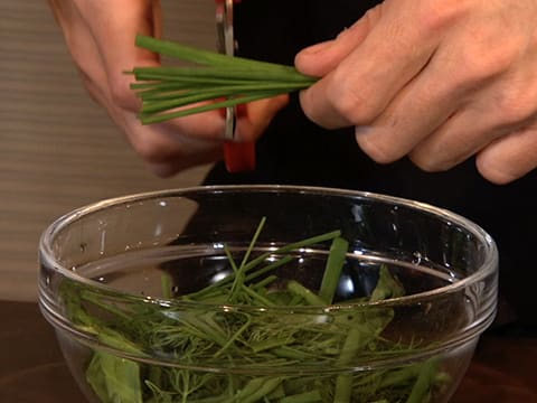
[INFO] the bundle of chives z distance from camera: 70.8 cm.
